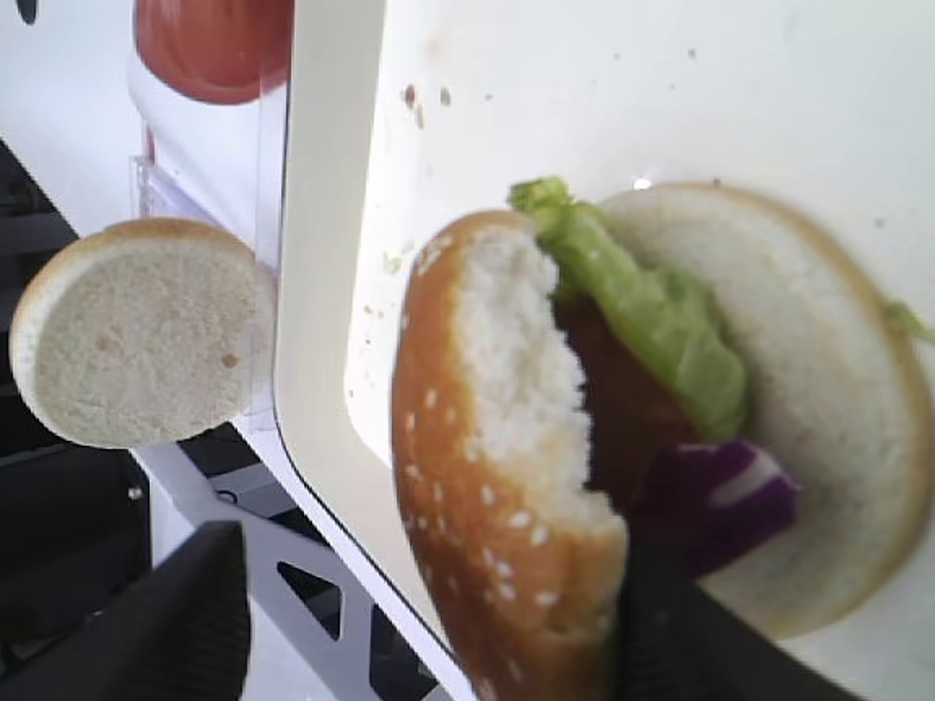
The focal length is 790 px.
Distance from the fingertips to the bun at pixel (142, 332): 192 millimeters.
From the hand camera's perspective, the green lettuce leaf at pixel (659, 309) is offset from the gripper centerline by 35 millimeters up.
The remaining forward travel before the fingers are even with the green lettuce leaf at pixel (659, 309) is 25 millimeters.
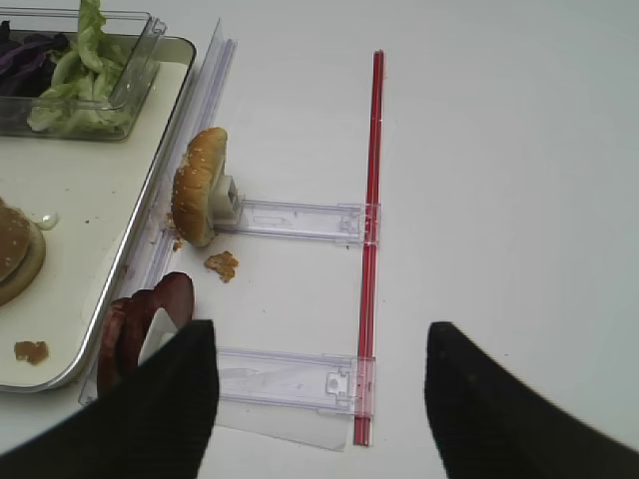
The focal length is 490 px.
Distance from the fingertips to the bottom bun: 326 millimeters.
